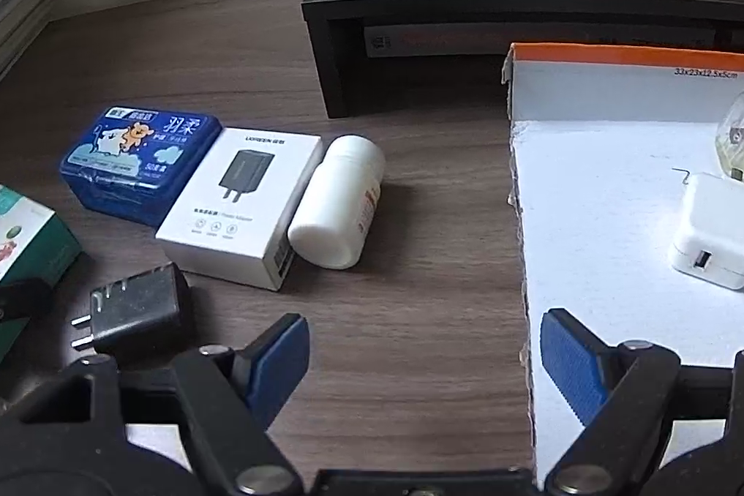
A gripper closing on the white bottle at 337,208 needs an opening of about 31 mm.
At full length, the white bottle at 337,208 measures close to 62 mm.
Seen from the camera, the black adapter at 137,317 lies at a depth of 200 mm.
